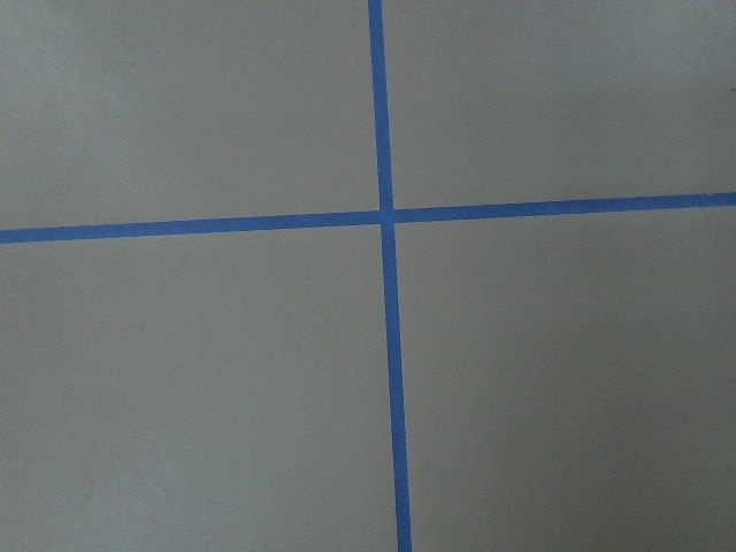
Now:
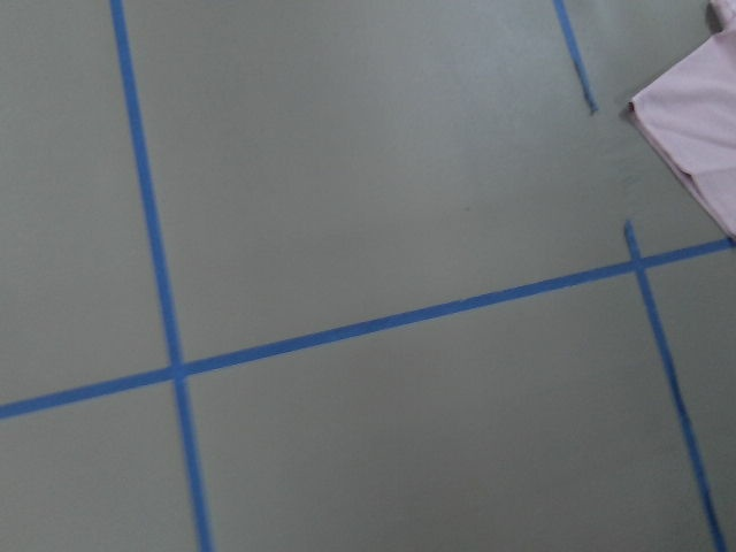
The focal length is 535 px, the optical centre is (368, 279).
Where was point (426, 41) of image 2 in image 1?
out of view
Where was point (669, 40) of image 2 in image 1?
out of view
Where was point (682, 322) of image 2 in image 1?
out of view
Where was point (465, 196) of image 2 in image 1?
[735, 73]
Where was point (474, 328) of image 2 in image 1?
[714, 228]
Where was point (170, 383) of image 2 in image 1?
[377, 227]
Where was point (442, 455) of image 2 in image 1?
[648, 358]
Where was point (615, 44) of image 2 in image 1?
out of view
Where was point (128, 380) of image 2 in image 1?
[337, 216]
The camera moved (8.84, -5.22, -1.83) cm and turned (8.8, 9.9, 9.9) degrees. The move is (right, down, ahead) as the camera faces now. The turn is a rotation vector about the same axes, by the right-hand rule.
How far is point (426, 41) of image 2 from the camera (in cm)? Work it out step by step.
In image 1: out of view, so can't triangulate
Estimated depth: about 48.9 cm
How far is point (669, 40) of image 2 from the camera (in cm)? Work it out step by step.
In image 1: out of view, so can't triangulate
Estimated depth: about 53.0 cm
